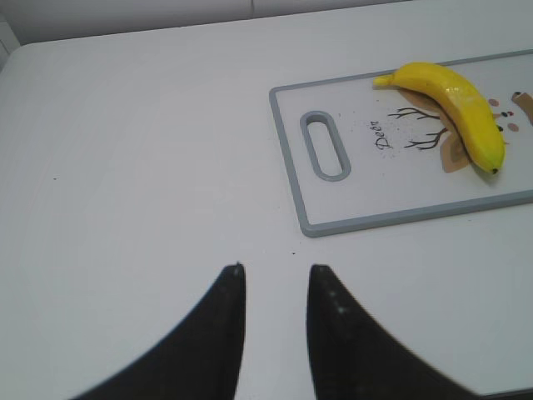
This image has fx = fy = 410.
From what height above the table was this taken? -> 33.9 cm
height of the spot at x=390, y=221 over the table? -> 0.0 cm
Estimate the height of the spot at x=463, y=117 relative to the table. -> 3.1 cm
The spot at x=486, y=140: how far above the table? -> 3.4 cm
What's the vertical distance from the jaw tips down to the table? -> 22.5 cm
